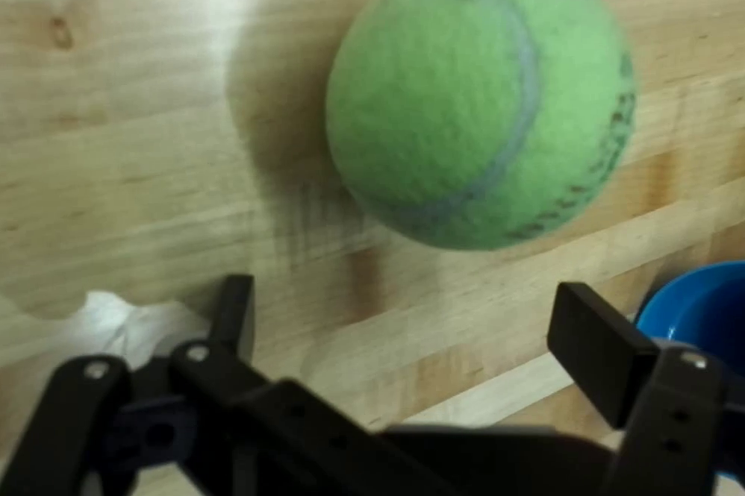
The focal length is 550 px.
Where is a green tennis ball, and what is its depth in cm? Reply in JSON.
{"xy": [480, 111], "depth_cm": 9.3}
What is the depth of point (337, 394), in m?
0.189
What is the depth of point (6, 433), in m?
0.142
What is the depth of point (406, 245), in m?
0.180
